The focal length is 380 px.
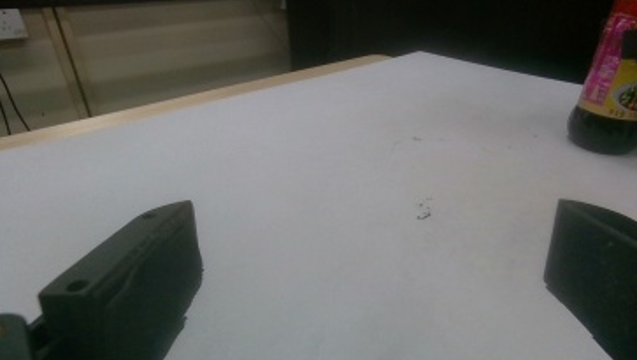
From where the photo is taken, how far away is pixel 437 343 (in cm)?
17.3

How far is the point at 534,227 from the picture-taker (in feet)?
0.817

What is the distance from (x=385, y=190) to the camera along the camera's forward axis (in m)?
0.289

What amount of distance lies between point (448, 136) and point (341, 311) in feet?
0.811

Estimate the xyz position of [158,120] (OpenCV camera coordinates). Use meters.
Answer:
(-0.167, -0.062, 0.406)

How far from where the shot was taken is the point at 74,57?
1.302 meters

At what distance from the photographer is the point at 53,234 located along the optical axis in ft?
0.797

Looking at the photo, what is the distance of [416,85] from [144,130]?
13.68 inches

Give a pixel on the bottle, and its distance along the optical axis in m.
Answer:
(623,78), 0.310 m

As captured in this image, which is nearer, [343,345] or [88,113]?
[343,345]

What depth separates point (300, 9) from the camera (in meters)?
1.562

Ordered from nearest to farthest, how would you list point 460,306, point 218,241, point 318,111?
point 460,306 < point 218,241 < point 318,111

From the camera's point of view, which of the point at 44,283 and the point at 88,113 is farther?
the point at 88,113

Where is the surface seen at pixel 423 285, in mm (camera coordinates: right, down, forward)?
(58, 58, 204)

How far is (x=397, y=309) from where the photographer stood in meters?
0.190

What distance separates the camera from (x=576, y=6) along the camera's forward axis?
65.5cm

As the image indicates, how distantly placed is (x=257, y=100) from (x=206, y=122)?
0.258ft

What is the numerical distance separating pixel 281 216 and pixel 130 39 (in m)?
1.429
